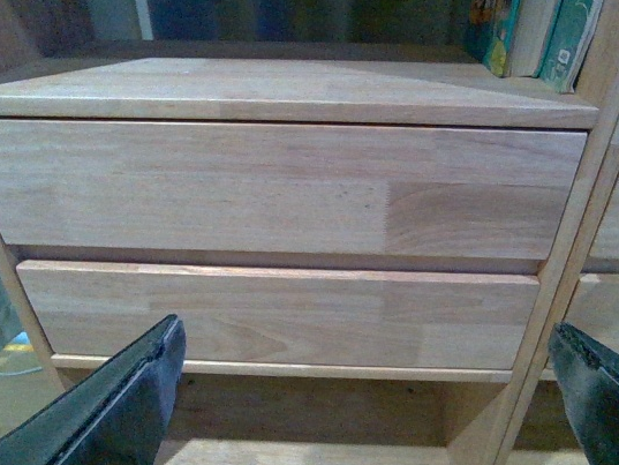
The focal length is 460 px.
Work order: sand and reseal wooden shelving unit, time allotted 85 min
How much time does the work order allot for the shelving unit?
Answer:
85 min
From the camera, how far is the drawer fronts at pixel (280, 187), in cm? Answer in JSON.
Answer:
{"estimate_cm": 43.1}
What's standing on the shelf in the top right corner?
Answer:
A few upright books, some with green covers.
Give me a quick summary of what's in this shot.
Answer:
A light wooden shelving unit with two wide plain panels across the middle, a few books at the upper right, and dark gripper fingers at the lower edges.
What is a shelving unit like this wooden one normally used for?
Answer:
It's used for storing and displaying things such as books.
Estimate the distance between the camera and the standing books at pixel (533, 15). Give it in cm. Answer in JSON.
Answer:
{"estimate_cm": 43.1}
